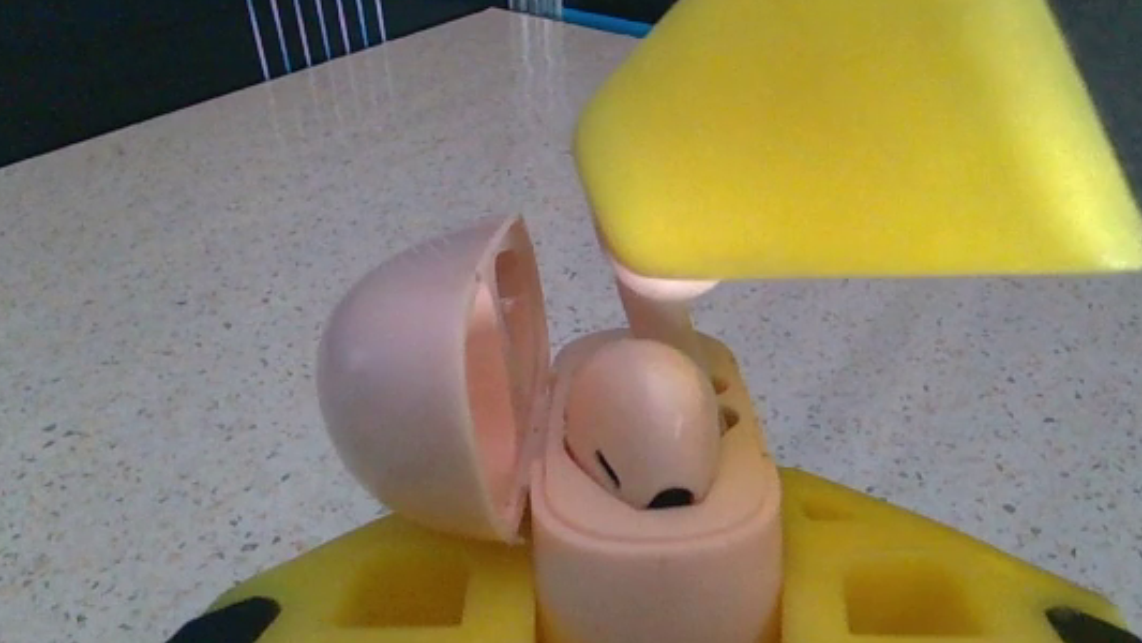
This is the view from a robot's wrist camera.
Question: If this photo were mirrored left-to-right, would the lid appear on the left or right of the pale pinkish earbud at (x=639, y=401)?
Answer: right

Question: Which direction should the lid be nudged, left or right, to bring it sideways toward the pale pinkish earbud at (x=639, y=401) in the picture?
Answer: right

